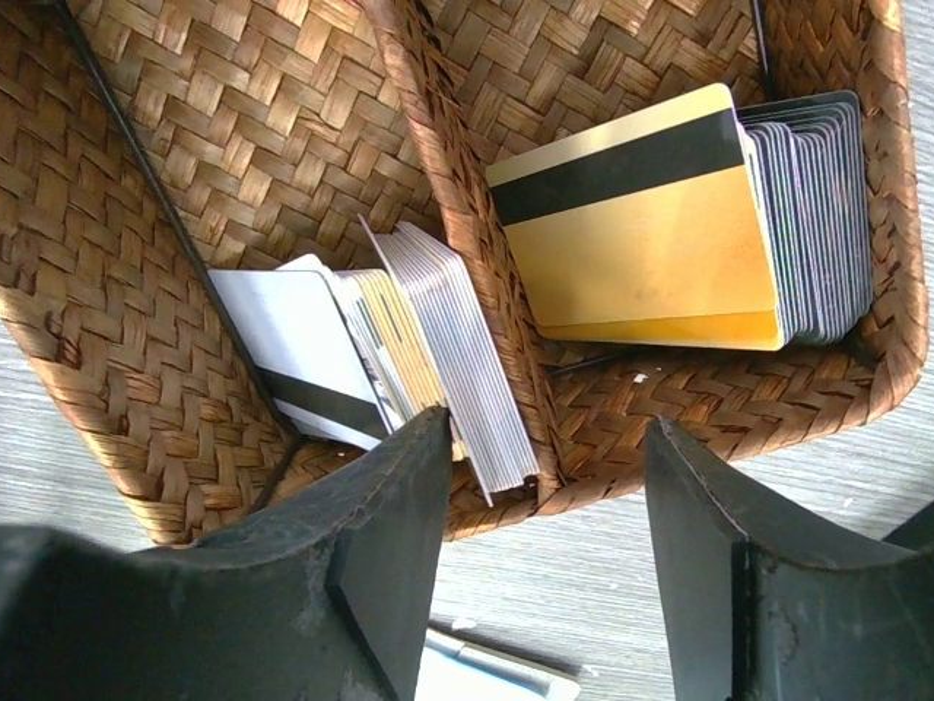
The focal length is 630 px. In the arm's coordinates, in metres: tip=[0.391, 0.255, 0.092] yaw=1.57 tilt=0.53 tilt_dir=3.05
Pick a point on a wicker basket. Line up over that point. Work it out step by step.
Wicker basket: at (326, 110)
Where the gripper would land: (546, 424)
Error right in the picture ≈ -0.063 m
Error up in the picture ≈ 0.071 m
Picture right, in the arm's axes = (cos(yaw), sin(yaw)) = (cos(1.57), sin(1.57)) = (0.001, 1.000)
Picture up, in the arm's axes = (-sin(yaw), cos(yaw)) = (-1.000, 0.001)
Move = error right · picture right + error up · picture up = -0.063 · (0.001, 1.000) + 0.071 · (-1.000, 0.001) = (-0.071, -0.063) m
Goal = tip + move = (0.391, 0.255) + (-0.071, -0.063) = (0.320, 0.192) m
Length of the move = √((-0.071)² + (-0.063)²) = 0.095 m
Lined up already (within 0.02 m)? 0.095 ≥ 0.02, so no
